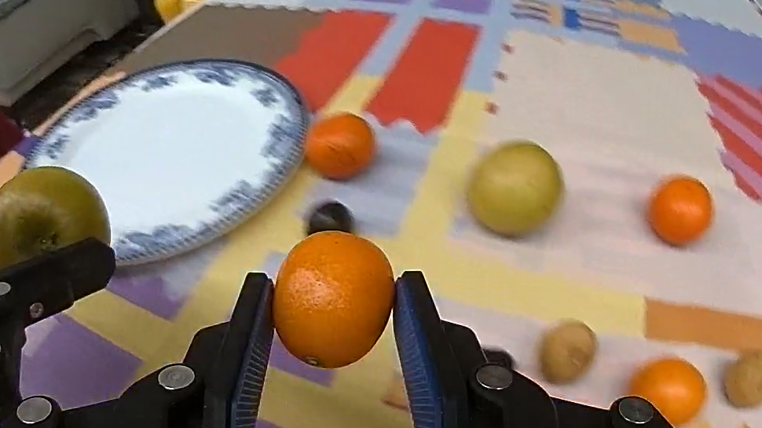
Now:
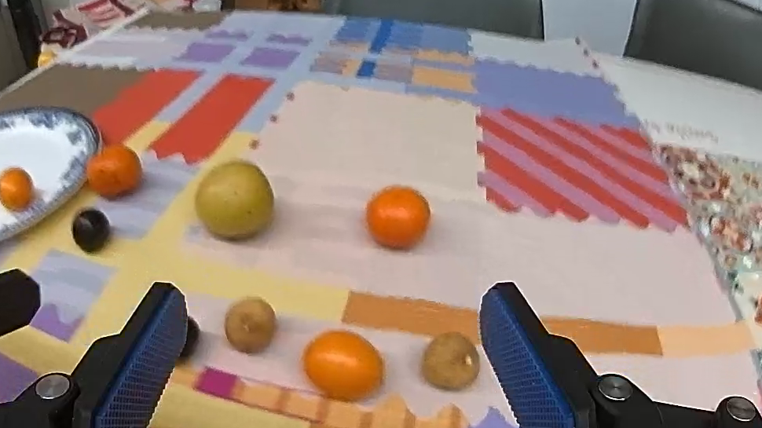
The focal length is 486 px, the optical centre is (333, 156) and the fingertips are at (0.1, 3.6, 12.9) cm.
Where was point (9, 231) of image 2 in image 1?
[211, 231]
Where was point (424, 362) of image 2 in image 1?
[728, 380]
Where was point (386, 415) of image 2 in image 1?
out of view
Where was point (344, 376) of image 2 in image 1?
[682, 408]
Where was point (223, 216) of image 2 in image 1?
[513, 211]
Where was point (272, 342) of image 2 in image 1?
[587, 370]
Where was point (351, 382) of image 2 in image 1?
[682, 411]
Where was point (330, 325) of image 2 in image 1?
[639, 343]
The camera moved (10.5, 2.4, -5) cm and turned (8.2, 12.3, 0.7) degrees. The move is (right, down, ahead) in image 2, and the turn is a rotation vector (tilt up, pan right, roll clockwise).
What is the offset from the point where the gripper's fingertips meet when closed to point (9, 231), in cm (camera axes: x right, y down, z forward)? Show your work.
In image 1: (211, 231)
Lens distortion: too large to triangulate
Estimated depth ≈ 27.1 cm
Right of the camera ≈ -21.8 cm
Down from the camera ≈ 5.0 cm
Offset = (right, down, depth) - fingertips = (-21.8, 5.0, 27.1) - (0.1, 3.6, 12.9) = (-21.9, 1.4, 14.2) cm
Between the fingers? no
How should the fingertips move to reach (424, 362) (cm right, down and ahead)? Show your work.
In image 1: (728, 380)
Lens distortion: too large to triangulate
Estimated depth ≈ 21.3 cm
Right of the camera ≈ 4.3 cm
Down from the camera ≈ 9.8 cm
Offset = (right, down, depth) - fingertips = (4.3, 9.8, 21.3) - (0.1, 3.6, 12.9) = (4.2, 6.2, 8.4) cm
Between the fingers? no
